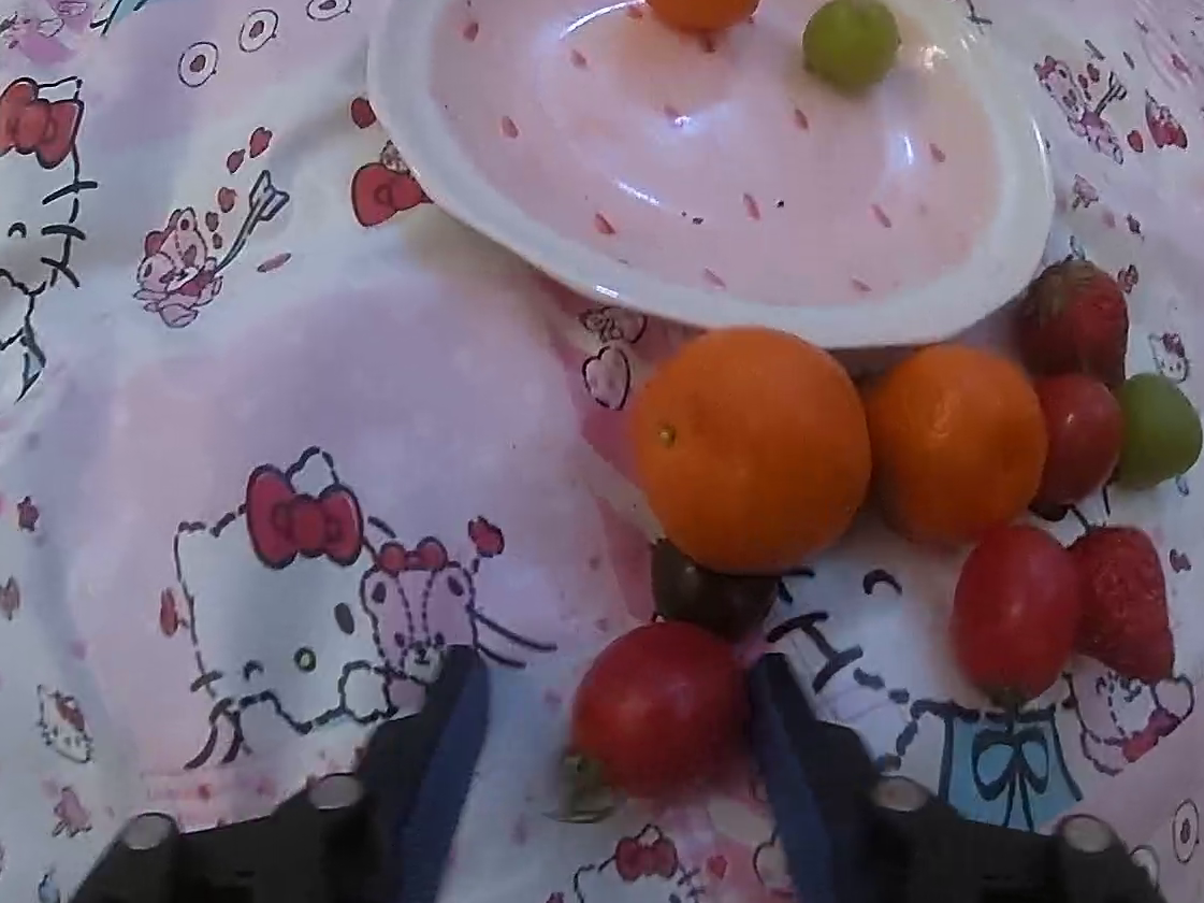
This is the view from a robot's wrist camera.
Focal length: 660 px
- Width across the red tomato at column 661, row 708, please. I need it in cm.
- approx. 3.1 cm
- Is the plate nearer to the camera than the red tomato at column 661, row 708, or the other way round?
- the red tomato
